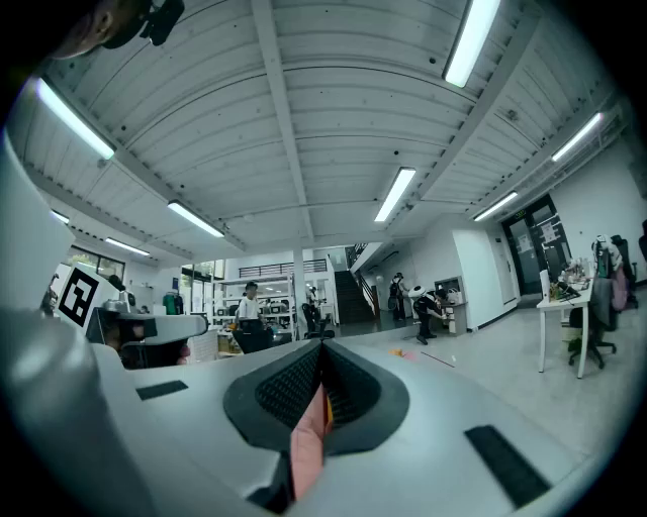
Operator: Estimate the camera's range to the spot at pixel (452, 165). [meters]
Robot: About 1.470 meters.
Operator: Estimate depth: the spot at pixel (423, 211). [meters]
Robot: About 3.000 meters.
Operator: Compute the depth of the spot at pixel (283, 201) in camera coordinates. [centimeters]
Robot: About 238.7 centimeters.
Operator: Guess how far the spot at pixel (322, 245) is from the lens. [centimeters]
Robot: About 381.9 centimeters.
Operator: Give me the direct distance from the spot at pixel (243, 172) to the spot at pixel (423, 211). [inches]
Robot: About 139.0 inches.
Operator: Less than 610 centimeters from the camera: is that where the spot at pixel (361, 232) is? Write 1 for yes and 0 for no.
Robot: 1
